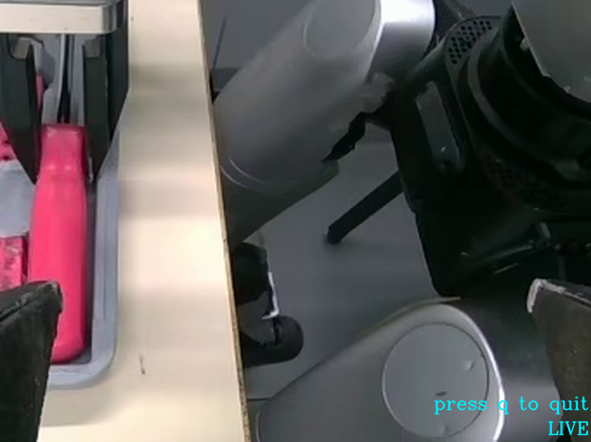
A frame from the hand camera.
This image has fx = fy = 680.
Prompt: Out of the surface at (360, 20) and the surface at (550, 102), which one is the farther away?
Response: surface at (360, 20)

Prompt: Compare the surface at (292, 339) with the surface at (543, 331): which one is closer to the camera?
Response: surface at (543, 331)

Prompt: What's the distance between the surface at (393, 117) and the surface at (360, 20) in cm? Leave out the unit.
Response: 6.6

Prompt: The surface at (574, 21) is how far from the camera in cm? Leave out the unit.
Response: 22.2

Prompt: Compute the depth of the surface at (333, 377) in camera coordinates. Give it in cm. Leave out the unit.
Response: 37.4

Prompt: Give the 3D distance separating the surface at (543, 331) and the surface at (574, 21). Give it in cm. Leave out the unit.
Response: 15.0

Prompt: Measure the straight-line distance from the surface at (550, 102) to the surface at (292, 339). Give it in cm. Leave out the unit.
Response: 69.2

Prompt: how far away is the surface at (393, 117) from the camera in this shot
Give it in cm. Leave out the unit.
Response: 39.2

